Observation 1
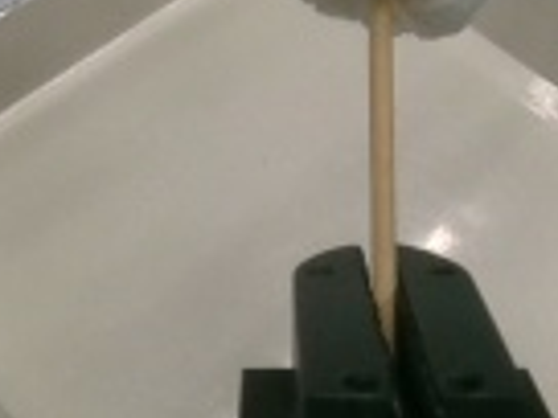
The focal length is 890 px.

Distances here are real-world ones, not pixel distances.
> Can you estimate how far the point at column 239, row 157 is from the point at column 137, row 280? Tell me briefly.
Estimated: 1.4 inches.
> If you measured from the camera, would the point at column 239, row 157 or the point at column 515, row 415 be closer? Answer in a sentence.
The point at column 515, row 415 sits closer.
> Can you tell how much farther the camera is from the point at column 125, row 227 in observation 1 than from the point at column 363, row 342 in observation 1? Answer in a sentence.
It's 3.5 inches deeper.
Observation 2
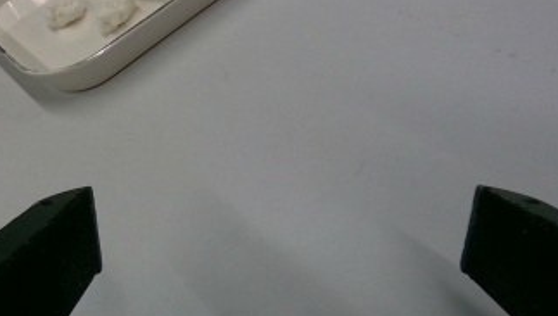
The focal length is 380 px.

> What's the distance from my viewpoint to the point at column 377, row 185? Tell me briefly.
5.1 inches or so.
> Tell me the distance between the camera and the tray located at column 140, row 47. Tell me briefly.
Maybe 7.2 inches.
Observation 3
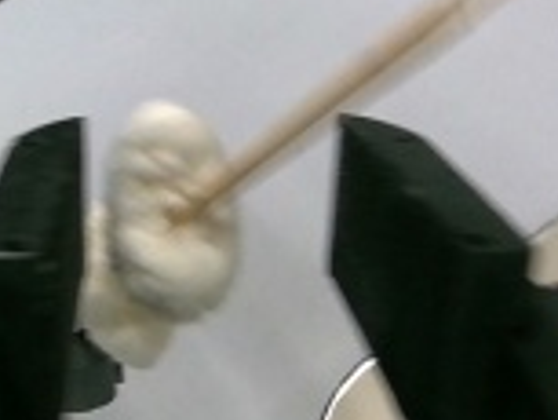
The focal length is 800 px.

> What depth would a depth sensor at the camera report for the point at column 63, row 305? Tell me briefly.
3.2 inches or so.
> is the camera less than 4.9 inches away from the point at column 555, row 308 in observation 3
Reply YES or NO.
YES
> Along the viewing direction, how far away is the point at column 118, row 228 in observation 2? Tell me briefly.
Roughly 5.1 inches.
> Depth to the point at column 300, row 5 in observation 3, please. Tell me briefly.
12.4 inches, roughly.
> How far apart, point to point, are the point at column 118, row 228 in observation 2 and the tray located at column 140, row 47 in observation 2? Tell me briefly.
3.8 inches
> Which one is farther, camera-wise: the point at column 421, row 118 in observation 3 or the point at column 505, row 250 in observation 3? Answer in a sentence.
The point at column 421, row 118 in observation 3 is the more distant one.
